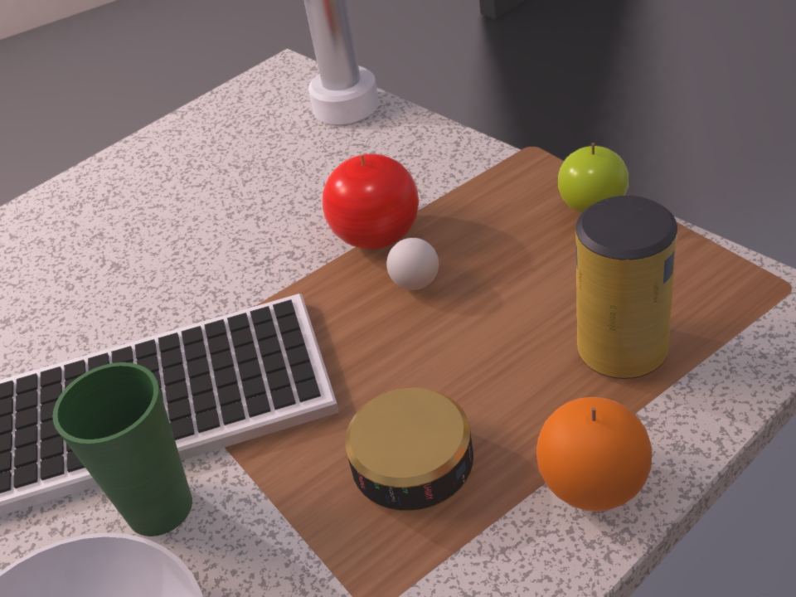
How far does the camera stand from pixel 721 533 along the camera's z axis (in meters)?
1.321

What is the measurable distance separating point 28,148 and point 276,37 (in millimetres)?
700

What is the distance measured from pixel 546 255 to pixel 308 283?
0.203 m

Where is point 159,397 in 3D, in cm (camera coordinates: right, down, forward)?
(-14.8, 6.1, 60.3)

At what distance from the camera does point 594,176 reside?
0.809 meters

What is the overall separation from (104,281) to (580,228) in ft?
1.466

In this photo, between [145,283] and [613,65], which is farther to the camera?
[613,65]

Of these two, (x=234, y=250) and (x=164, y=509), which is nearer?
(x=164, y=509)

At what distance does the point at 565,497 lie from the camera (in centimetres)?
60.3

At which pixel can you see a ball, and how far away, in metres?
(412,264), 0.777 metres

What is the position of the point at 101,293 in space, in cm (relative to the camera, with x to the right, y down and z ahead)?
(-26.2, -0.4, 85.9)

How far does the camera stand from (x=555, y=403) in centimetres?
69.8

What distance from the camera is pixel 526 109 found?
85.08 inches

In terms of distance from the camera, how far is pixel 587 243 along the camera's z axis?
25.14 inches

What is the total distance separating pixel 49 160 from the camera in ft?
7.455

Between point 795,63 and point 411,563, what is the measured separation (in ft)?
6.212

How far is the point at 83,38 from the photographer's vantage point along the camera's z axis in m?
2.731

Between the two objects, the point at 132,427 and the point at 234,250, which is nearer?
the point at 132,427
